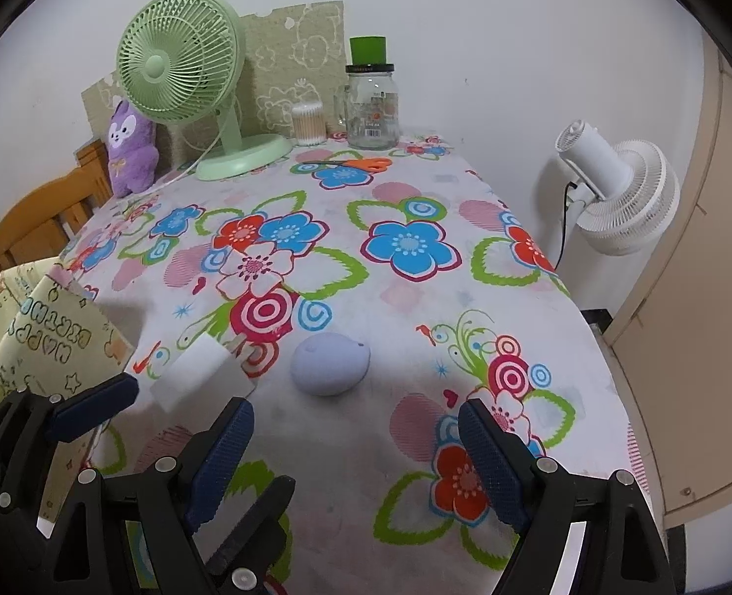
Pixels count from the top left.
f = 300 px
Input: What is the depth value of the surface at (428,538)? Measure in centimeters.
Output: Maybe 10.2 centimeters.
Input: Quick check: how far is the surface at (312,464) from the surface at (411,341)? Measure in centimeters.
Output: 9.2 centimeters
Input: What depth would a depth sensor at the camera report for the surface at (262,220)? Measure in centimeters.
Output: Roughly 29.4 centimeters from the viewpoint.
Input: The surface at (265,171) and the surface at (143,354): which one is nearer to the camera?
Output: It's the surface at (143,354).
Input: What's the camera's distance to the surface at (411,341)? Measure in centimeters.
Output: About 18.1 centimeters from the camera.
